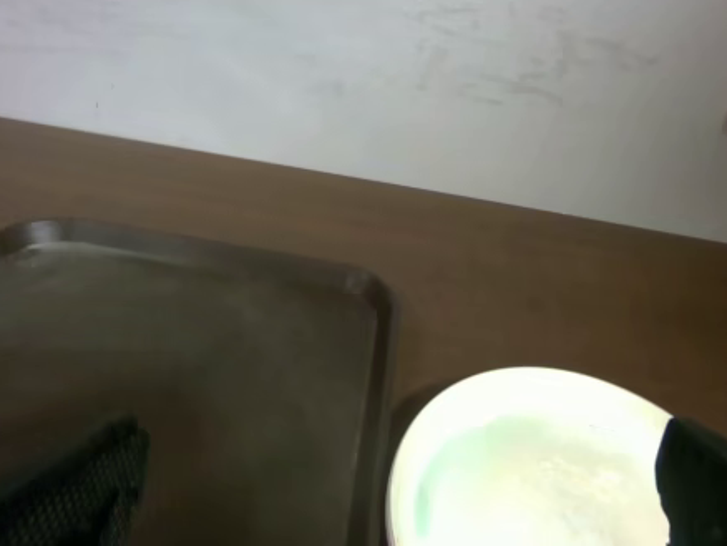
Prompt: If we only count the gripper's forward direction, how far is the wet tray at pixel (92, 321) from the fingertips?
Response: The wet tray at pixel (92, 321) is 22.6 centimetres ahead.

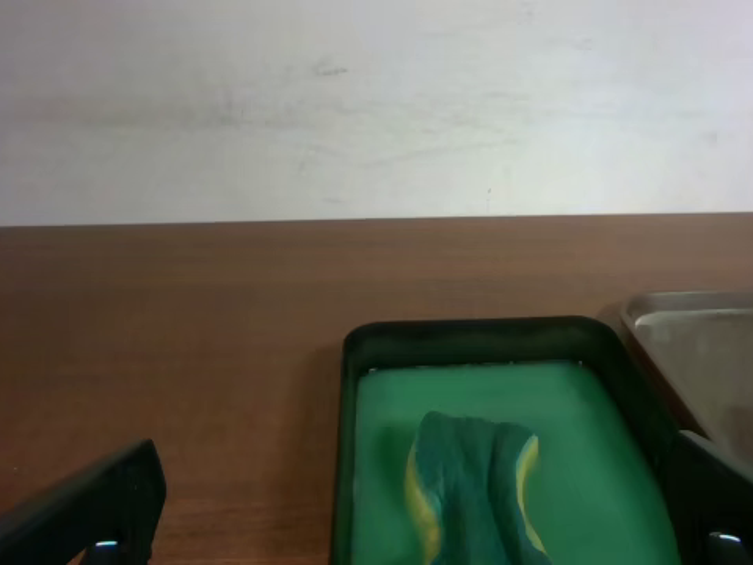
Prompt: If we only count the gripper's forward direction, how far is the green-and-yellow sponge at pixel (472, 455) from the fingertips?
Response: The green-and-yellow sponge at pixel (472, 455) is 13.2 centimetres ahead.

